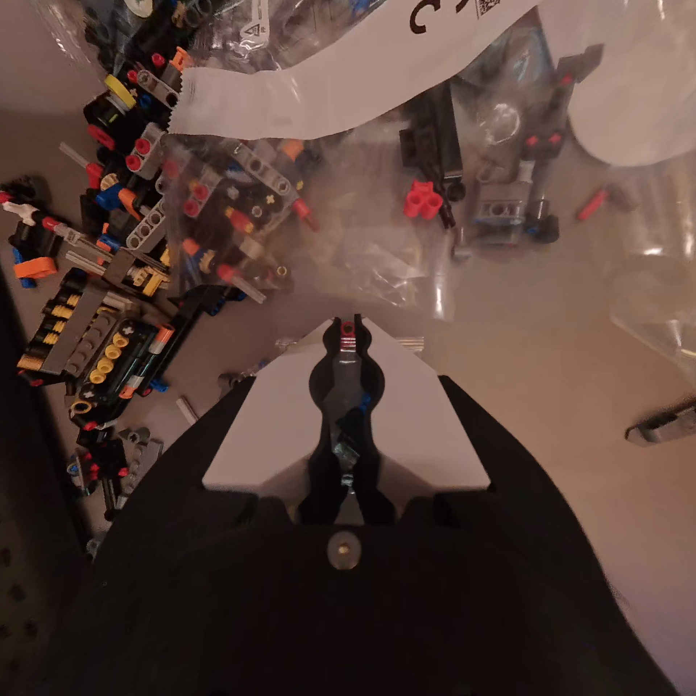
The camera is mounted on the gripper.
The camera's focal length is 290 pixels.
- Tell me how far into the scene the spot at pixel x=9, y=150 sits, measured from the camera.
A. 37.9 centimeters
B. 17.7 centimeters
C. 3.8 centimeters
D. 8.2 centimeters
- B
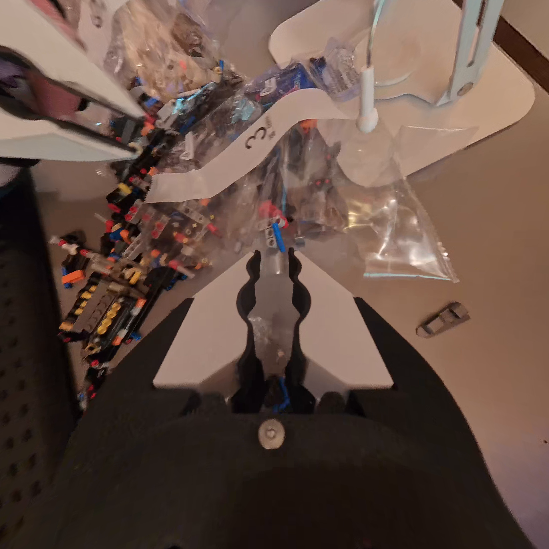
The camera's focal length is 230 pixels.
- Tell me how far into the scene the spot at pixel x=415, y=527 sits, measured from the camera.
A. 9.2 centimeters
B. 5.9 centimeters
C. 3.8 centimeters
- C
